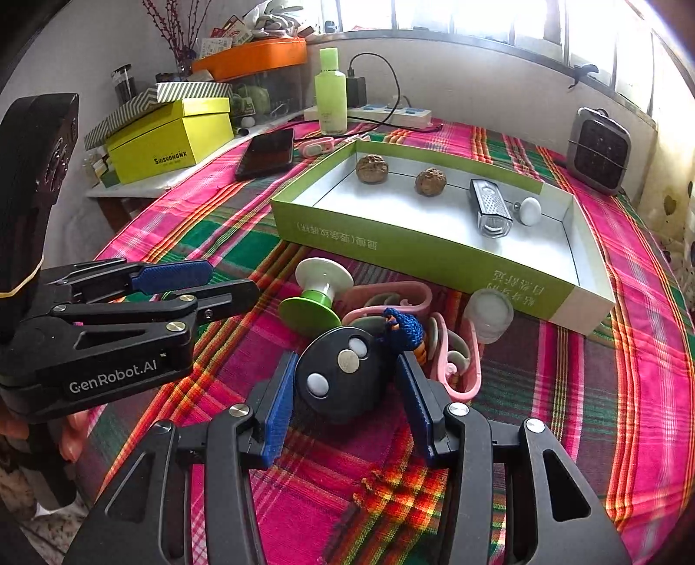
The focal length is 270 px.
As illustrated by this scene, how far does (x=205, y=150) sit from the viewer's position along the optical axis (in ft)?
1.29

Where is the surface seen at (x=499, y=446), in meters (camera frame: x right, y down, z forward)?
(0.046, 0.046, 0.060)

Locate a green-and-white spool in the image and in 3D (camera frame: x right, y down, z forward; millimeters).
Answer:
(317,291), at (-14, 0, 134)

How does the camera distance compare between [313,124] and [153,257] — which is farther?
[313,124]

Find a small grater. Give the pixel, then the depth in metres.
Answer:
(491, 209), 0.176 metres

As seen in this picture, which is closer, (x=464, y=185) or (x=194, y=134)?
(x=464, y=185)

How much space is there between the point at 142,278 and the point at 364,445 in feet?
0.49

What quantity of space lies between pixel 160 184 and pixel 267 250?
34.1cm

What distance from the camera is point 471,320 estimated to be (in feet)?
0.41

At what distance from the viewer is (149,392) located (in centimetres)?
12.4

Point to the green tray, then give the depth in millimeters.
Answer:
[435,257], 147 millimeters

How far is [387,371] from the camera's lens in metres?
0.12

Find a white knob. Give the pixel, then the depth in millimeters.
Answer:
(531, 211), 185 millimeters

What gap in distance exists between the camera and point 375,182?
250 millimetres

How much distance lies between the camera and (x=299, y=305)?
12.4cm

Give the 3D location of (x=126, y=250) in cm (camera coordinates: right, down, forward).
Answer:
(-25.5, -4.7, 23.0)

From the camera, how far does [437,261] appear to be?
0.15 meters

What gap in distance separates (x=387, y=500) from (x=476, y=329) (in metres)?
0.09

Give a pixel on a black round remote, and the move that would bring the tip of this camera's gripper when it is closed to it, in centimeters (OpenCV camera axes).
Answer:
(343,383), offset (-0.2, 0.2, -2.1)

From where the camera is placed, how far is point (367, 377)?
4.34 inches

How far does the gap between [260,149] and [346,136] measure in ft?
0.45

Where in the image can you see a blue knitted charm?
(402, 324)

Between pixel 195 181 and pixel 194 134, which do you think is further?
pixel 194 134
